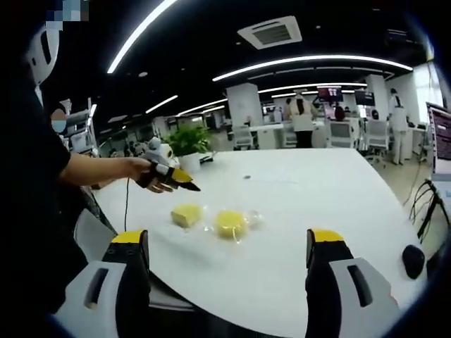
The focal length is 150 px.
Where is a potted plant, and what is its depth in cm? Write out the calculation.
Position in the image: (189, 141)
Edge pixels: (176, 156), (208, 137)
Size in the image = √((208 − 176)² + (156 − 137)²) = 37 px
Actual size ≈ 25.0 cm
Depth = focal length × actual size ÷ size in the image = 150 × 25.0 ÷ 37 = 101.4 cm
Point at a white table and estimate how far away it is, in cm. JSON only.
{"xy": [331, 205], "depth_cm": 37.6}
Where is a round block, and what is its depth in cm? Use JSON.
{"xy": [230, 224], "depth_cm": 36.8}
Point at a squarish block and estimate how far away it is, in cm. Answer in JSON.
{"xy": [187, 215], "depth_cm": 44.0}
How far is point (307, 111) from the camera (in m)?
2.277
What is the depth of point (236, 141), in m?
3.816
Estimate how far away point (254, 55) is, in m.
3.045
